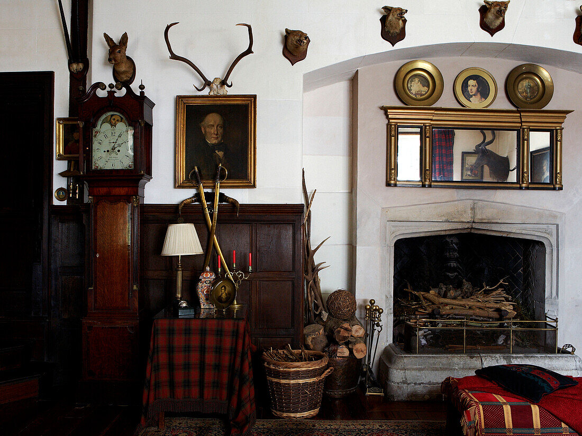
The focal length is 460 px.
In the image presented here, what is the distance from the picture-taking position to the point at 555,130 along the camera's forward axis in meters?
4.07

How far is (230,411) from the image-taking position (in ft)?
9.78

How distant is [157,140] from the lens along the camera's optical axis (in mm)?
3816

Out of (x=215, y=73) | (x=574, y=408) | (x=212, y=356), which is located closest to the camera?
(x=574, y=408)

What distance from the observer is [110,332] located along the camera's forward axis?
11.5 ft

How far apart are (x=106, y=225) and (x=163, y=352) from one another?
112cm

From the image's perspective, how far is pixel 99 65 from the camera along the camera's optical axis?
382 cm

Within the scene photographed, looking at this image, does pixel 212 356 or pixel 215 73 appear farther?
pixel 215 73

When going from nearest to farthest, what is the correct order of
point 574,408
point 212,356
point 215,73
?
point 574,408
point 212,356
point 215,73

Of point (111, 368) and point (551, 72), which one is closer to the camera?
point (111, 368)

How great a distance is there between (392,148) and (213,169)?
155cm

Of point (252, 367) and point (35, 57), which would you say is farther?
point (35, 57)

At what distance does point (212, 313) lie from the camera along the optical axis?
324 centimetres

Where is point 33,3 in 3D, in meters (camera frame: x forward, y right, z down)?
(3.97, -2.22, -1.85)

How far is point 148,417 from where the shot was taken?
2.99 metres

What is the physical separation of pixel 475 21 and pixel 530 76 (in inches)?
29.8

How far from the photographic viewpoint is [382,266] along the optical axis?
4.07m

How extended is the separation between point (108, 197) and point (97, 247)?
0.39m

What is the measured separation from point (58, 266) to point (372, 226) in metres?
2.72

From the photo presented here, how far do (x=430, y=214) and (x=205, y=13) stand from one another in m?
2.55

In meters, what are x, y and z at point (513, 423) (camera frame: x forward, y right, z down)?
(2.55, 1.23, 1.14)

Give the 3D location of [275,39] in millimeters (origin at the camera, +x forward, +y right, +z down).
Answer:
(3799, -124, -1469)

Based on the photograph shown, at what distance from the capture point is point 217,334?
3.05 metres
